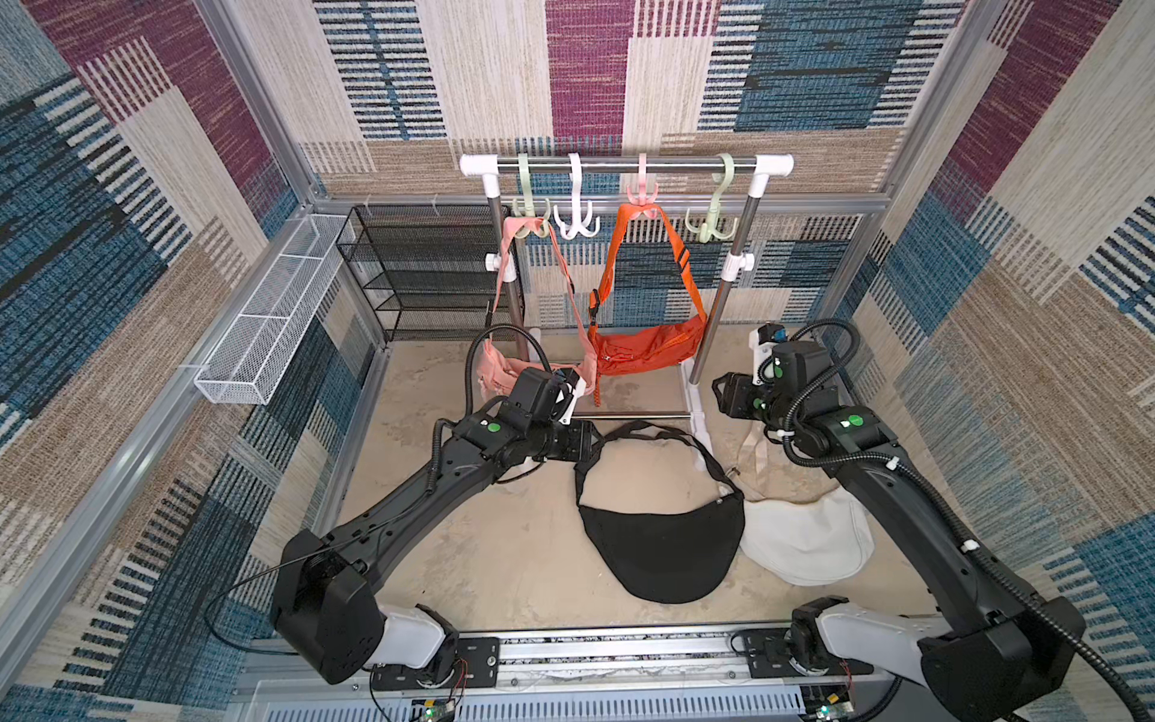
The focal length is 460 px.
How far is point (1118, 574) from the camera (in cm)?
57.1
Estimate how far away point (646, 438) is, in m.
1.006
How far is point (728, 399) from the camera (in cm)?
70.2
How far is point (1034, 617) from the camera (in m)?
0.379
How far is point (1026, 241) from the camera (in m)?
0.669
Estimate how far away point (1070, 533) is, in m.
0.625
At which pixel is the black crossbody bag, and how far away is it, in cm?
(670, 556), 82.9 cm
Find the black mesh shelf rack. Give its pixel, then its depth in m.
(435, 259), 1.092 m
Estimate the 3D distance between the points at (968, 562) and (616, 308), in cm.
91.6
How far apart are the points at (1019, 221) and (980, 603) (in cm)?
59.4
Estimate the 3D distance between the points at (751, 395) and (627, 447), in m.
0.377
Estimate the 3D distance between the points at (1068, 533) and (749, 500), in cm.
43.6
